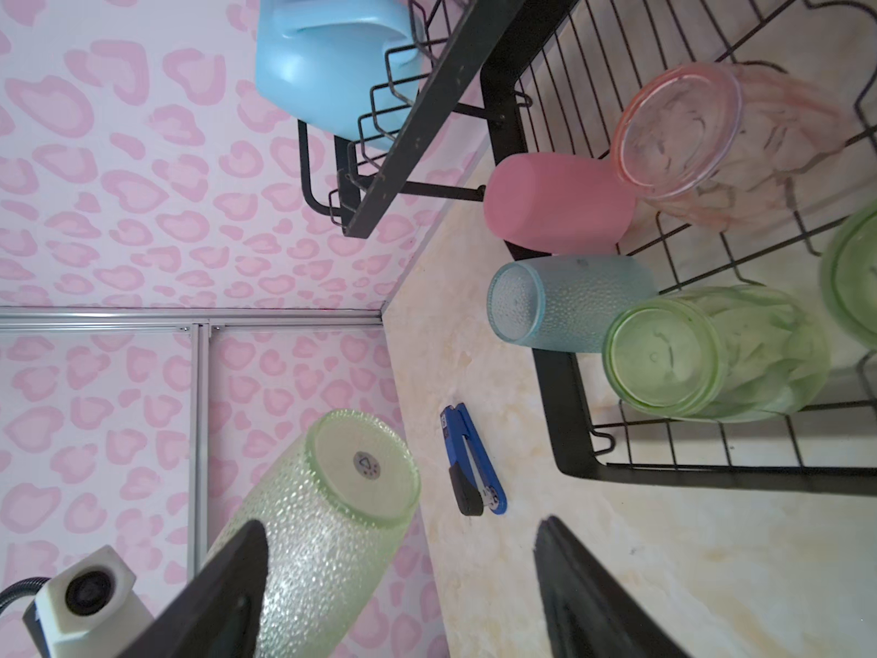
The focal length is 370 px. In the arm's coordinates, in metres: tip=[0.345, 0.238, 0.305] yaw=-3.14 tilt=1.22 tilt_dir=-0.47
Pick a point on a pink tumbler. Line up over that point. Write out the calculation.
Pink tumbler: pixel (556, 204)
Going straight down, the gripper lands at: (868, 420)
Offset right in the image ~ -0.119 m
Offset up in the image ~ 0.133 m
Image right, in the arm's axes = (cos(yaw), sin(yaw)) = (cos(-3.14), sin(-3.14)) = (-1.000, -0.002)
Image up, in the arm's axes = (-sin(yaw), cos(yaw)) = (0.002, -1.000)
Move = offset right * image right + offset up * image up = -0.119 * (-1.000, -0.002) + 0.133 * (0.002, -1.000) = (0.119, -0.133) m
Target = tip + move = (0.345, 0.238) + (0.119, -0.133) = (0.464, 0.105) m
Distance to move = sqrt(0.119**2 + (-0.133)**2) = 0.178 m
Already lined up (within 0.02 m)? 0.178 >= 0.02, so no
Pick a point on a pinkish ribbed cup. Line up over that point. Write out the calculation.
Pinkish ribbed cup: pixel (700, 131)
Going straight down, the gripper lands at: (868, 420)
Offset right in the image ~ -0.026 m
Offset up in the image ~ 0.142 m
Image right, in the arm's axes = (cos(yaw), sin(yaw)) = (cos(-3.14), sin(-3.14)) = (-1.000, -0.002)
Image up, in the arm's axes = (-sin(yaw), cos(yaw)) = (0.002, -1.000)
Move = offset right * image right + offset up * image up = -0.026 * (-1.000, -0.002) + 0.142 * (0.002, -1.000) = (0.026, -0.142) m
Target = tip + move = (0.345, 0.238) + (0.026, -0.142) = (0.371, 0.096) m
Distance to move = sqrt(0.026**2 + (-0.142)**2) = 0.144 m
Already lined up (within 0.02 m)? 0.144 >= 0.02, so no
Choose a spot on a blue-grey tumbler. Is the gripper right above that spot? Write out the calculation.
Blue-grey tumbler: pixel (569, 304)
Going straight down, the gripper lands at: (868, 420)
Offset right in the image ~ -0.100 m
Offset up in the image ~ 0.064 m
Image right, in the arm's axes = (cos(yaw), sin(yaw)) = (cos(-3.14), sin(-3.14)) = (-1.000, -0.002)
Image up, in the arm's axes = (-sin(yaw), cos(yaw)) = (0.002, -1.000)
Move = offset right * image right + offset up * image up = -0.100 * (-1.000, -0.002) + 0.064 * (0.002, -1.000) = (0.100, -0.064) m
Target = tip + move = (0.345, 0.238) + (0.100, -0.064) = (0.445, 0.174) m
Distance to move = sqrt(0.100**2 + (-0.064)**2) = 0.119 m
Lined up (within 0.02 m)? 0.119 >= 0.02, so no
